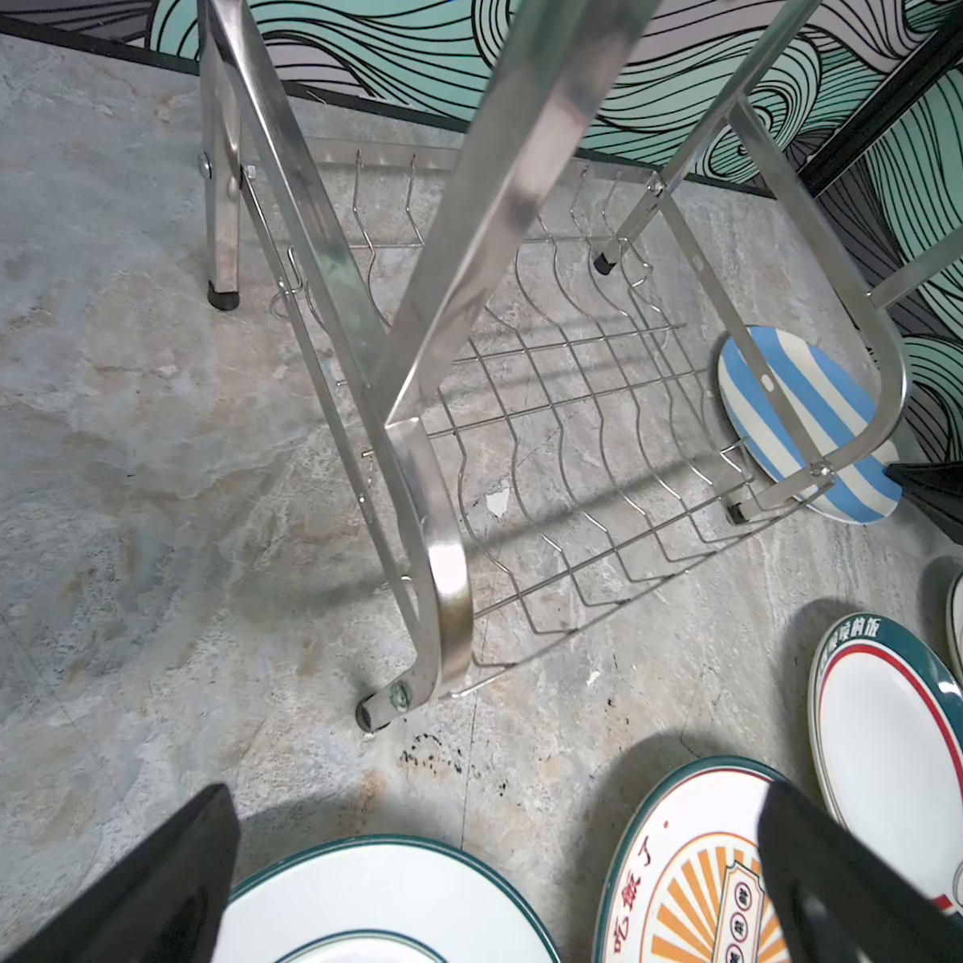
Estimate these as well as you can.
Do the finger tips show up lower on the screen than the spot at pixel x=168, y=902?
no
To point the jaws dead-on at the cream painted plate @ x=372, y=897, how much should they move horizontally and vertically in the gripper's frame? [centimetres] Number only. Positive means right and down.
[-4.9, 14.8]
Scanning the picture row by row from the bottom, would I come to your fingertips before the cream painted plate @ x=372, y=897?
no
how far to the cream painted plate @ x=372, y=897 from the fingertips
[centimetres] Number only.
17.1
